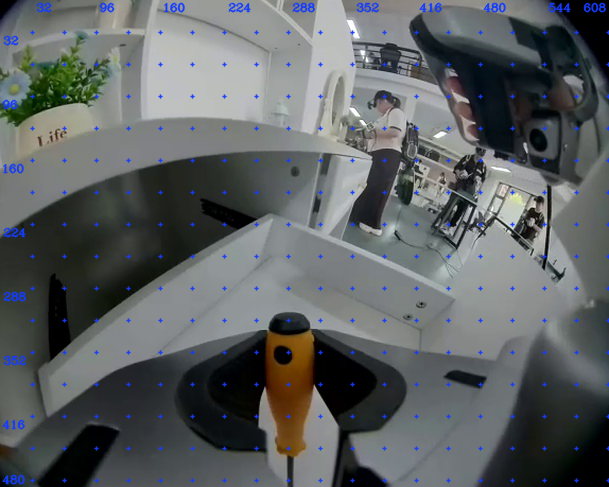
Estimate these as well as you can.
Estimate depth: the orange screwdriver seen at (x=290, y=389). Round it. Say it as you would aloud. Three inches
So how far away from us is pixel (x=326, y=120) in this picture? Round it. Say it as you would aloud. Fifty-two inches
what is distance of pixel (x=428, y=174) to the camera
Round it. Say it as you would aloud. One hundred seventeen inches
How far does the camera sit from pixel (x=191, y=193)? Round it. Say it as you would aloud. Fourteen inches
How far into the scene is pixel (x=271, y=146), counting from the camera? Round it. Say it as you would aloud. Four inches
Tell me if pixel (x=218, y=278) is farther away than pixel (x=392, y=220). No
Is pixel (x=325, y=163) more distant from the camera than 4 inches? Yes
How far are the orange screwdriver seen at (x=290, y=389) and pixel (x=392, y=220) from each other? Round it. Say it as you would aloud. Ninety-five inches
